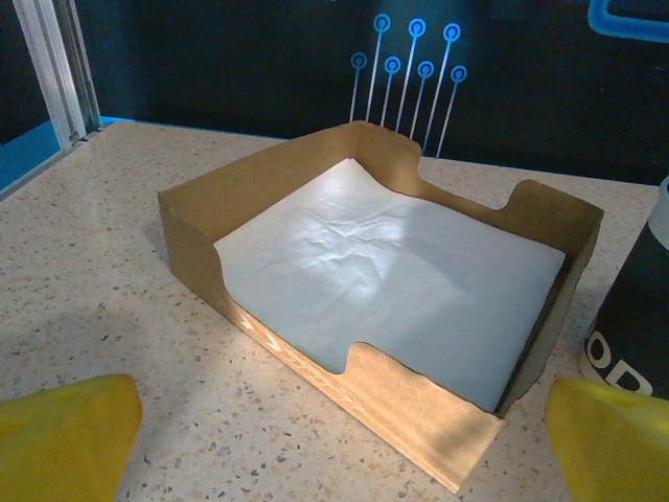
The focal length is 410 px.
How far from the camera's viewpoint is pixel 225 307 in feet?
0.740

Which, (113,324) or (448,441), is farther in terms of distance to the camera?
(113,324)

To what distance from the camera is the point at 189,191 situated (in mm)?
250

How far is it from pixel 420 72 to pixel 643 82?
9.56 inches

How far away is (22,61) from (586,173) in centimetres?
64.4

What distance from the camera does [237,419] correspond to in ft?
0.616

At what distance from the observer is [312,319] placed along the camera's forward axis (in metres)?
0.226

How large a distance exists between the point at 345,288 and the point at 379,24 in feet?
1.023

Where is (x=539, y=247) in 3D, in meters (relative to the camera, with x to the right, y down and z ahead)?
(0.155, -0.002, 0.306)

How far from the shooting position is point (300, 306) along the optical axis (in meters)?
0.233

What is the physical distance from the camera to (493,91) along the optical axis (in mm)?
452

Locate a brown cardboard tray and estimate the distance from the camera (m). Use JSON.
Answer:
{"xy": [387, 303], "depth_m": 0.244}

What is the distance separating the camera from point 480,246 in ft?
0.999

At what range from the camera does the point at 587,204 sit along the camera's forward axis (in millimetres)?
276

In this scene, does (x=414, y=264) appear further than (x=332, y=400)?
Yes

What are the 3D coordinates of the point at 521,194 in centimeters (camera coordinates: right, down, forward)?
(14.0, -4.2, 30.5)

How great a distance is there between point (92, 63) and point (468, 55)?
420 mm

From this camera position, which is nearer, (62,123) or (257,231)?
(257,231)
